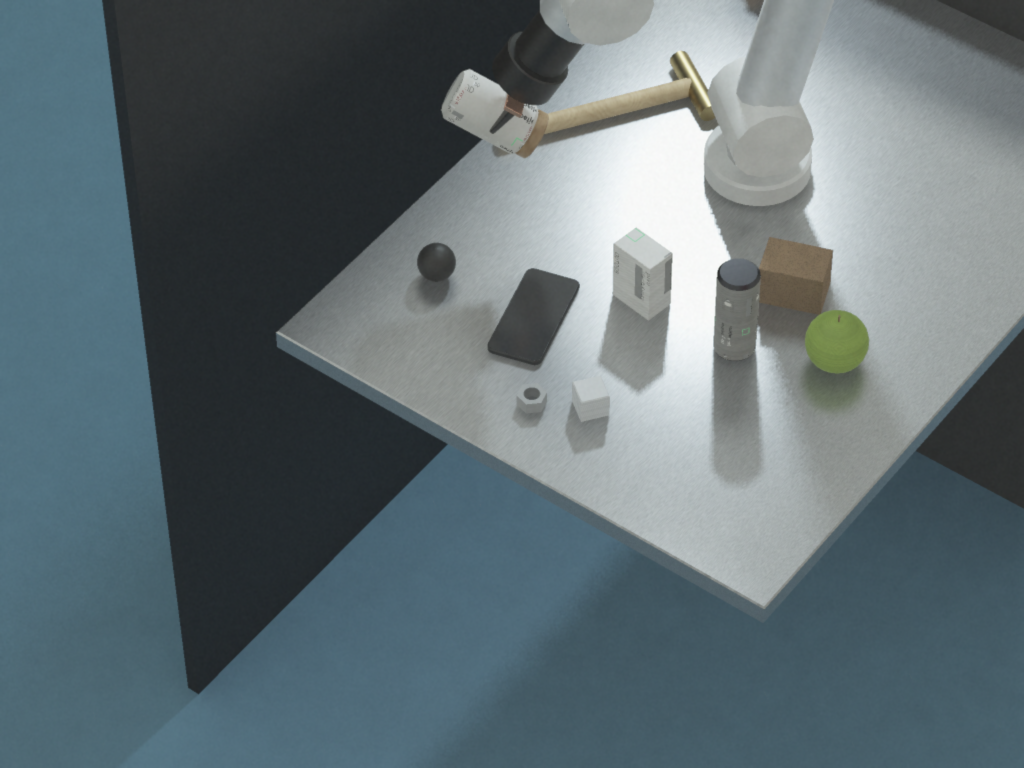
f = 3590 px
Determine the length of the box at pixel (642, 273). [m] Around 0.11 m.
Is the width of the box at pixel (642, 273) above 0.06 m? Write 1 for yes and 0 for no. 1
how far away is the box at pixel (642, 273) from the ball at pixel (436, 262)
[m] Around 0.26 m.
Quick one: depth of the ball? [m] Around 4.44 m.
